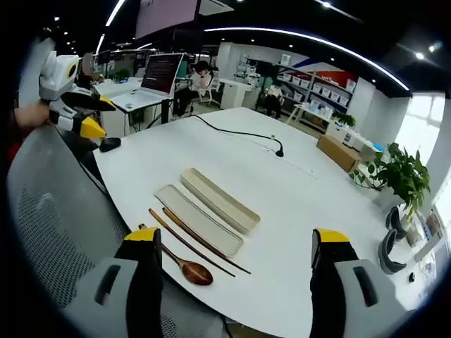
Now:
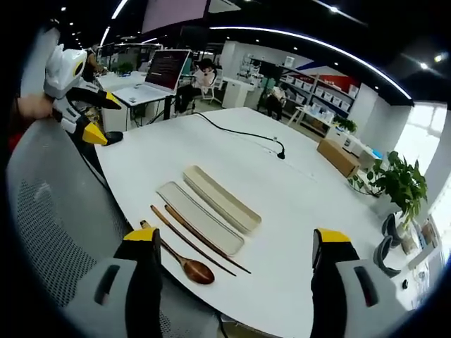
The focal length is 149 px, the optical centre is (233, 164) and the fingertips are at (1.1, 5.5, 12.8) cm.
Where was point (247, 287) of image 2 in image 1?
[247, 288]
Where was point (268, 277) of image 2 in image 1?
[267, 277]
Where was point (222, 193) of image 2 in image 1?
[220, 195]
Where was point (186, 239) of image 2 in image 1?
[185, 241]
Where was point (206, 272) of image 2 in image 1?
[205, 274]
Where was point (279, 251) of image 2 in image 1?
[279, 250]
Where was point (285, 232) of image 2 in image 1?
[285, 230]
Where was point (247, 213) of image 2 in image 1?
[246, 212]
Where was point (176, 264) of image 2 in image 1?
[175, 266]
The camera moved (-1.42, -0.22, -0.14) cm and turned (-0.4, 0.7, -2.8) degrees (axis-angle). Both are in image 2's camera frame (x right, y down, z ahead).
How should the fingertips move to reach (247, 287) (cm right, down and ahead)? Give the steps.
Match in image 1: (247, 288)
Lens distortion: too large to triangulate
Depth ≈ 20.6 cm
Right of the camera ≈ 2.7 cm
Down from the camera ≈ 22.8 cm
From the fingertips = (right, down, depth) - fingertips = (2.7, 22.8, 20.6) - (1.1, 5.5, 12.8) = (1.6, 17.3, 7.8) cm
Between the fingers? no
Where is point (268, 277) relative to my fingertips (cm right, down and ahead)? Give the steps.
Match in image 1: (267, 277)
Lens distortion: too large to triangulate
Depth ≈ 23.1 cm
Right of the camera ≈ 7.0 cm
Down from the camera ≈ 22.6 cm
From the fingertips = (right, down, depth) - fingertips = (7.0, 22.6, 23.1) - (1.1, 5.5, 12.8) = (5.9, 17.1, 10.3) cm
Between the fingers? no
